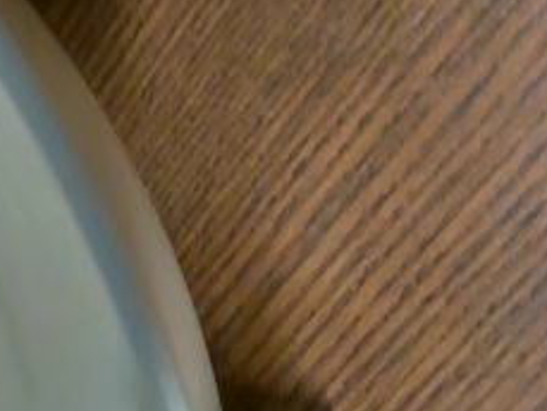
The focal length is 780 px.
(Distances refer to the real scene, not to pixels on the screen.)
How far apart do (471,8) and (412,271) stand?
3.2cm

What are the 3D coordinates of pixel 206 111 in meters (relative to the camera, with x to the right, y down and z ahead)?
(-0.009, -0.012, 0.100)

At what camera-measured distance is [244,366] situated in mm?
105

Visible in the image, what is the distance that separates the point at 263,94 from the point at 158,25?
0.02 meters

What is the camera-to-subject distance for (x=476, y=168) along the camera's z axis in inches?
3.74

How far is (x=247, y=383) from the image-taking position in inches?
4.16

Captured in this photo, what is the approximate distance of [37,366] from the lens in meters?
0.11

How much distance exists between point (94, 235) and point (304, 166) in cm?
3.0

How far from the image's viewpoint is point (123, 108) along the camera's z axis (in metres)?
0.10

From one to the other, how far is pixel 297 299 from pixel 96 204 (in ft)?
0.10

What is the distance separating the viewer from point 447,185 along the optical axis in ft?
0.32

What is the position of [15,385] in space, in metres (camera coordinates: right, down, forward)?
(-0.038, 0.027, 0.111)

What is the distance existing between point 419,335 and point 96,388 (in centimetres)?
4.5

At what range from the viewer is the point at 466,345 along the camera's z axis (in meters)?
0.10

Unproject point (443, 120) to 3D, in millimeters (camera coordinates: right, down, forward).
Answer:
(20, -10, 95)

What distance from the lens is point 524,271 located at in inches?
3.78

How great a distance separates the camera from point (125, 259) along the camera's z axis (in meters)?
0.10

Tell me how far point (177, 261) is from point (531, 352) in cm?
4.6
